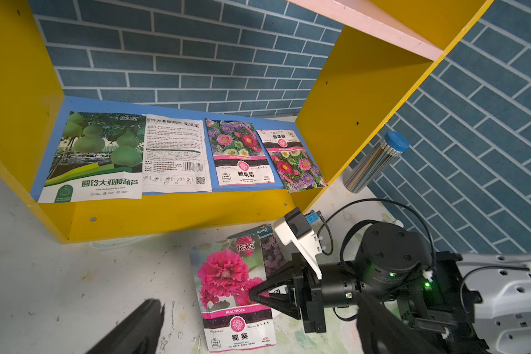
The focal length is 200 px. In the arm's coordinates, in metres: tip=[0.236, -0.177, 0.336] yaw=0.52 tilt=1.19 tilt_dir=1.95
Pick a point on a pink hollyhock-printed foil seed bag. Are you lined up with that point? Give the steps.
Pink hollyhock-printed foil seed bag: at (230, 285)
Spot straight below the gripper: (203, 340)
Gap right in the picture ≈ 0.037 m
Gap up in the picture ≈ 0.070 m
Picture right, in the arm's axes = (cos(yaw), sin(yaw)) = (cos(0.52), sin(0.52)) = (0.868, 0.497)
Picture up, in the arm's axes = (-sin(yaw), cos(yaw)) = (-0.497, 0.868)
Move = gap right × picture right + gap up × picture up = 0.037 × (0.868, 0.497) + 0.070 × (-0.497, 0.868) = (-0.003, 0.079) m
New position = tip + move = (0.236, -0.177) + (-0.003, 0.079) = (0.233, -0.098) m
Distance to move = √((-0.003)² + 0.079²) = 0.079 m
Lined up (within 0.02 m)? 0.079 ≥ 0.02, so no
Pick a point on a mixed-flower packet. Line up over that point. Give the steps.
Mixed-flower packet: at (240, 153)
Spot straight below the gripper: (203, 340)
Gap right in the picture ≈ 0.023 m
Gap up in the picture ≈ 0.292 m
Picture right, in the arm's axes = (cos(yaw), sin(yaw)) = (cos(0.52), sin(0.52)) = (0.868, 0.497)
Picture up, in the arm's axes = (-sin(yaw), cos(yaw)) = (-0.497, 0.868)
Move = gap right × picture right + gap up × picture up = 0.023 × (0.868, 0.497) + 0.292 × (-0.497, 0.868) = (-0.125, 0.265) m
New position = tip + move = (0.236, -0.177) + (-0.125, 0.265) = (0.111, 0.088) m
Distance to move = √((-0.125)² + 0.265²) = 0.293 m
Lined up to begin with (within 0.02 m)? 0.293 ≥ 0.02, so no
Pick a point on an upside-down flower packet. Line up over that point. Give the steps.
Upside-down flower packet: at (292, 161)
Spot straight below the gripper: (203, 340)
Gap right in the picture ≈ 0.145 m
Gap up in the picture ≈ 0.315 m
Picture right, in the arm's axes = (cos(yaw), sin(yaw)) = (cos(0.52), sin(0.52)) = (0.868, 0.497)
Picture up, in the arm's axes = (-sin(yaw), cos(yaw)) = (-0.497, 0.868)
Move = gap right × picture right + gap up × picture up = 0.145 × (0.868, 0.497) + 0.315 × (-0.497, 0.868) = (-0.031, 0.345) m
New position = tip + move = (0.236, -0.177) + (-0.031, 0.345) = (0.205, 0.168) m
Distance to move = √((-0.031)² + 0.345²) = 0.346 m
Lined up to begin with (within 0.02 m)? 0.346 ≥ 0.02, so no
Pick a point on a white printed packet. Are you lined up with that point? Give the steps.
White printed packet: at (174, 153)
Spot straight below the gripper: (203, 340)
Gap right in the picture ≈ -0.094 m
Gap up in the picture ≈ 0.248 m
Picture right, in the arm's axes = (cos(yaw), sin(yaw)) = (cos(0.52), sin(0.52)) = (0.868, 0.497)
Picture up, in the arm's axes = (-sin(yaw), cos(yaw)) = (-0.497, 0.868)
Move = gap right × picture right + gap up × picture up = -0.094 × (0.868, 0.497) + 0.248 × (-0.497, 0.868) = (-0.205, 0.169) m
New position = tip + move = (0.236, -0.177) + (-0.205, 0.169) = (0.031, -0.008) m
Distance to move = √((-0.205)² + 0.169²) = 0.266 m
Lined up (within 0.02 m)? 0.266 ≥ 0.02, so no
